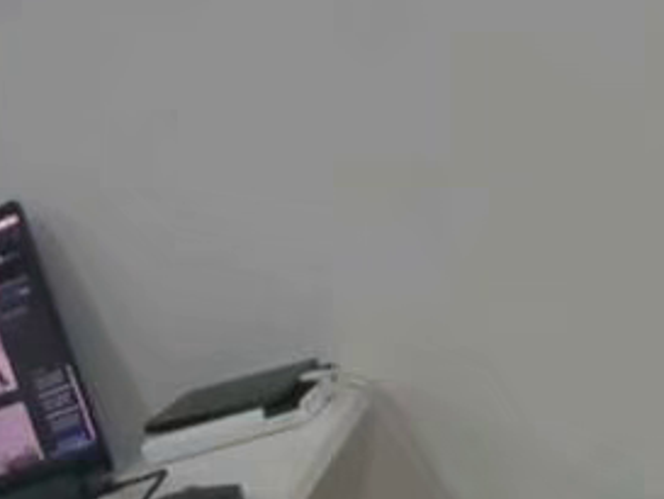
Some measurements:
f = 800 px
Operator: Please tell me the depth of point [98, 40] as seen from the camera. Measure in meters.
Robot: 0.729 m
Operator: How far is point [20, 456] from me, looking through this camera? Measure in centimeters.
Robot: 78.1 cm
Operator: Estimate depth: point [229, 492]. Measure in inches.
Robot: 20.2 in
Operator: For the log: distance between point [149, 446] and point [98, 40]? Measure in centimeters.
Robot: 34.0 cm
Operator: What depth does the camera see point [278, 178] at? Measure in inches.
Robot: 27.6 in
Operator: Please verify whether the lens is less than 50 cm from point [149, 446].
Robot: no
